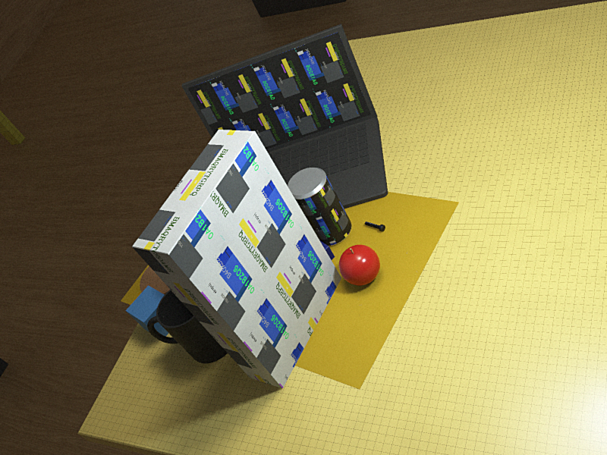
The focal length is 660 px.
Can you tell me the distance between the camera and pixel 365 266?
0.954 metres

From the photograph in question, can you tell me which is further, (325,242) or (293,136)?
(293,136)

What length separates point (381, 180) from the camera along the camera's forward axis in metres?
1.109

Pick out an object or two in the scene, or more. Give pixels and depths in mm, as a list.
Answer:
- laptop (302, 112): 1229 mm
- can (320, 205): 1005 mm
- box (242, 256): 823 mm

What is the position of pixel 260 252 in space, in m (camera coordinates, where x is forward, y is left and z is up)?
(0.851, 0.055, -0.032)

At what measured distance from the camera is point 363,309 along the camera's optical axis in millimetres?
963

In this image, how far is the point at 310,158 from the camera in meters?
1.222

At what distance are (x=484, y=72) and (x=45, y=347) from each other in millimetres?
2050

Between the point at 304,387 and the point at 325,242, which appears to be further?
the point at 325,242

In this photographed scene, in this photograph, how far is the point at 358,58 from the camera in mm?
1404

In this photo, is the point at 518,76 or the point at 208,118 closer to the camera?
the point at 518,76

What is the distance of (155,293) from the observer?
1.082 m

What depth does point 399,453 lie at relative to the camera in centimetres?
79.9

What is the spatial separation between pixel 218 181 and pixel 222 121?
500 mm

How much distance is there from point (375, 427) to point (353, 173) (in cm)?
46.8

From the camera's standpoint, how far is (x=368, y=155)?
1.165 m

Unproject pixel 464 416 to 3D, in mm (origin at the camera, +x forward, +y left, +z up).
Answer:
(797, -194, -228)

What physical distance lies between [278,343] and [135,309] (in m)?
0.294
